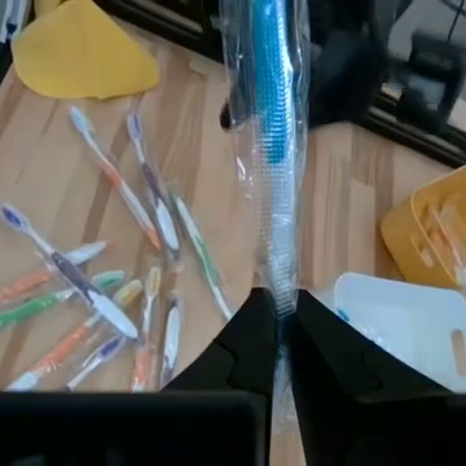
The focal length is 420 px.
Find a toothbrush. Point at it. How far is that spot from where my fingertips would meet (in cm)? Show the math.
Where the fingertips would meet: pixel (282, 306), depth ~ 10.9 cm
Toothbrush: pixel (101, 304), depth ~ 39.0 cm
Ahead = object depth - fingertip depth = 39.0 - 10.9 = 28.1 cm
Right of the fingertips ~ -14.1 cm
Down from the fingertips ~ 4.6 cm
Straight-line distance = sqrt(ahead**2 + right**2 + down**2) = sqrt(28.1**2 + (-14.1)**2 + 4.6**2) = 31.8 cm
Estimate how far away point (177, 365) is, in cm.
41.7
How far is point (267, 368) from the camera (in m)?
0.066
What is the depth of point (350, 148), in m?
0.638
